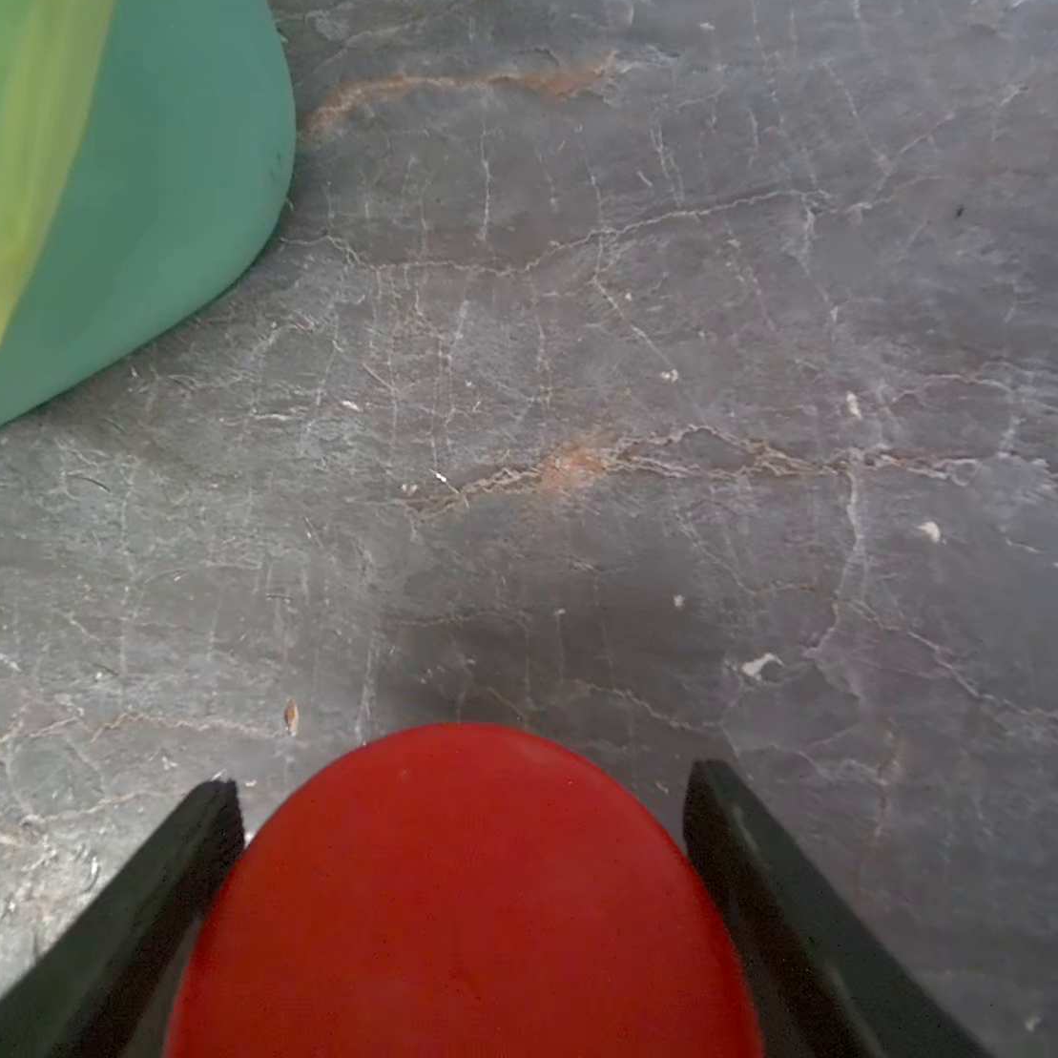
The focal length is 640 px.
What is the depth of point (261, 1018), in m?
0.070
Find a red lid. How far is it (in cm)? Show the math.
Pixel: (460, 901)
Opposite edges: (221, 891), (704, 891)
Span in the image = 704 - 221 = 483 px
Actual span ≈ 5.9 cm
Depth = focal length · actual span / span in the image = 640 · 5.9 / 483 = 7.8 cm
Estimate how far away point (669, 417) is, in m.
0.150
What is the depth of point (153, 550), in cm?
15.2
